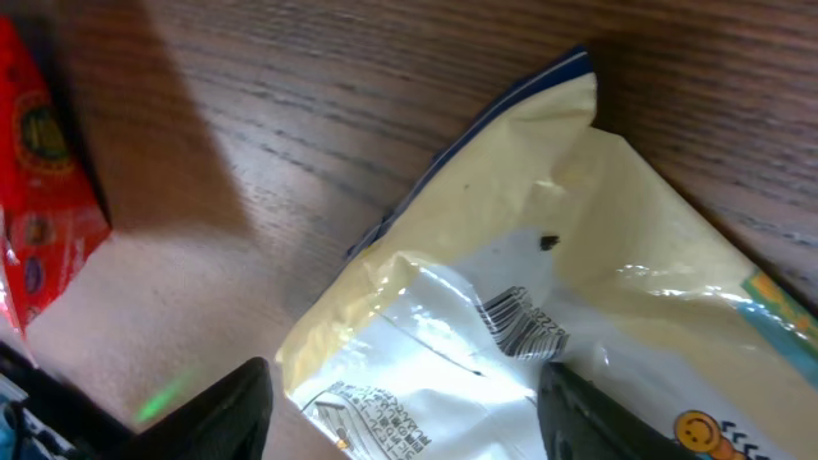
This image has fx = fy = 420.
What move in the plane perpendicular to the gripper's axis makes the tool tip face the barcode at pixel (529, 337) head-on? Answer in mm. No need to be exact. Say it as you would aloud.
Answer:
Right by twenty-five millimetres; up by seventeen millimetres
What move in the plane perpendicular to the gripper's axis makes the tool tip face the snack bag at pixel (543, 257) head-on? Answer in mm. No need to be exact. Say it as you would aloud.
Answer:
Right by twenty-six millimetres; up by thirty-three millimetres
What move in the plane perpendicular to the gripper's axis makes the tool tip face the red snack packet at pixel (55, 225) head-on? Answer in mm. No need to be exact. Say it as you would aloud.
Answer:
Left by one hundred thirty-five millimetres; up by seven millimetres
